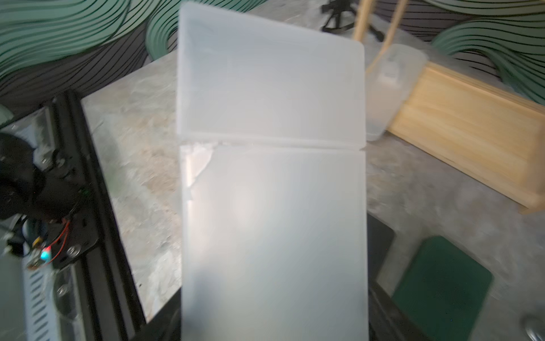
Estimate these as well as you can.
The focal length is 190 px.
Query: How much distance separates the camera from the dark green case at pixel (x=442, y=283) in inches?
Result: 8.8
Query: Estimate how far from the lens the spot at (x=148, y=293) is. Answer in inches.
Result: 10.7
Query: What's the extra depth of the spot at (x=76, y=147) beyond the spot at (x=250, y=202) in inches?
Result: 11.9
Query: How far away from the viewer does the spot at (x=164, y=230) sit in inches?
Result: 12.0
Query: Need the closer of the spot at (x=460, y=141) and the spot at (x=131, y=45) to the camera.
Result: spot at (x=460, y=141)
